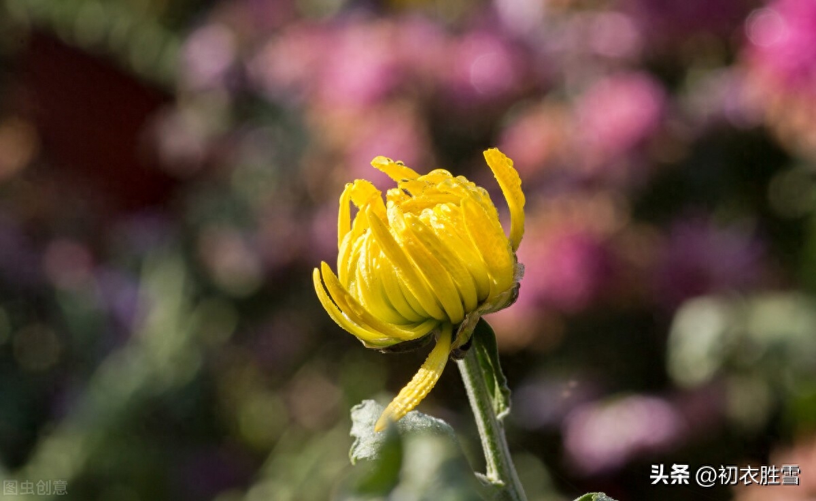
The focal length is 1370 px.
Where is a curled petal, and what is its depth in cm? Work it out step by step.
Pixel: (367, 316)
Endpoints: (323, 282), (416, 337)
Span in the image = sqrt((416 - 323)^2 + (337 - 282)^2) = 108 px
Real span: about 2.0 cm
Depth = focal length * real span / span in the image = 1370 * 2.0 / 108 = 25.4 cm
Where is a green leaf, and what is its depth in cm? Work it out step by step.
Pixel: (401, 427)
Endpoints: (351, 433), (449, 424)
Span in the image = sqrt((449 - 351)^2 + (433 - 424)^2) = 98 px
Real span: about 1.7 cm
Depth = focal length * real span / span in the image = 1370 * 1.7 / 98 = 23.8 cm
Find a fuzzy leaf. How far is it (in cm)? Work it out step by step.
Pixel: (491, 367)
Endpoints: (479, 318), (503, 418)
Span in the image = sqrt((503 - 479)^2 + (418 - 318)^2) = 103 px
Real span: about 2.0 cm
Depth = focal length * real span / span in the image = 1370 * 2.0 / 103 = 26.6 cm
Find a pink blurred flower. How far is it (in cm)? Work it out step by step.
Pixel: (619, 431)
Endpoints: (564, 445), (680, 416)
Span in the image = sqrt((680 - 564)^2 + (445 - 416)^2) = 120 px
Real span: about 5.6 cm
Depth = focal length * real span / span in the image = 1370 * 5.6 / 120 = 63.9 cm
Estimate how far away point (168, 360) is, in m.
0.899
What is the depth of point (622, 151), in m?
0.693
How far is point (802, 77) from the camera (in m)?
0.616
